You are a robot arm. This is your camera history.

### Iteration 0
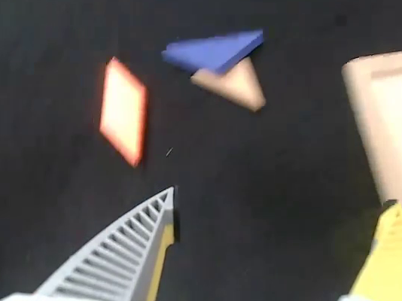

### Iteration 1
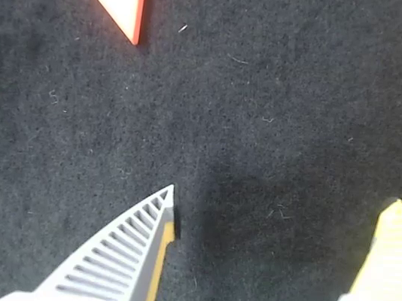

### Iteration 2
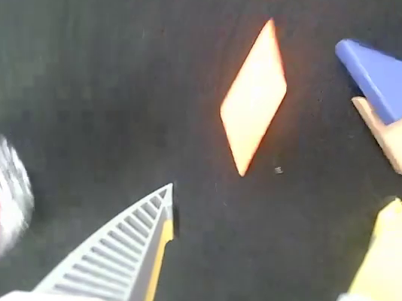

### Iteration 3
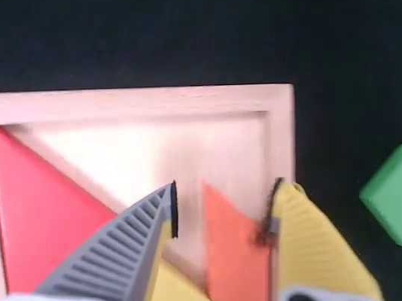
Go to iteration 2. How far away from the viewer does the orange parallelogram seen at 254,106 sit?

0.178 m or so.

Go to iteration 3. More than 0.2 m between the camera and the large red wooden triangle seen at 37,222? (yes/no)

no

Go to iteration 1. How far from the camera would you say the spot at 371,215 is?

0.137 m or so.

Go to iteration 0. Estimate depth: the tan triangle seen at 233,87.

Somewhere near 0.218 m.

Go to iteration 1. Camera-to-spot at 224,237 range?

Looks like 0.141 m.

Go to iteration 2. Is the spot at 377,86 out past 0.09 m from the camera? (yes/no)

yes

